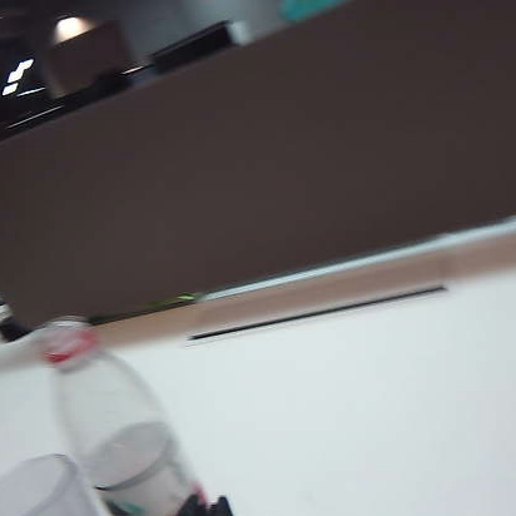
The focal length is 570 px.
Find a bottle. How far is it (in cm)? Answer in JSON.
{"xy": [112, 426], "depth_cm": 35.1}
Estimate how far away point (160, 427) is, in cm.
37.1
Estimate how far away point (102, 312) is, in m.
1.027
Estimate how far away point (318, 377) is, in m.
0.632
